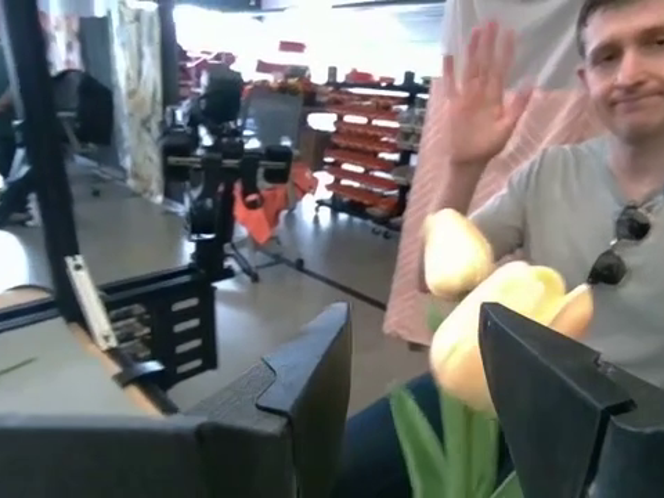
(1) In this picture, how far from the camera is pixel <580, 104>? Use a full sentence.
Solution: From where the picture was taken, pixel <580, 104> is about 1.49 metres away.
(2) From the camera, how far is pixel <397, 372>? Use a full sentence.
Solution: Pixel <397, 372> appears at a camera distance of 1.99 metres.
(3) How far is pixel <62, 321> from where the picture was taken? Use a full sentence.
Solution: Pixel <62, 321> lies at roughly 0.70 metres from the camera.
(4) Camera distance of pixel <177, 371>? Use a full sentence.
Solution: Along the camera's viewing axis, pixel <177, 371> is 0.85 metres out.
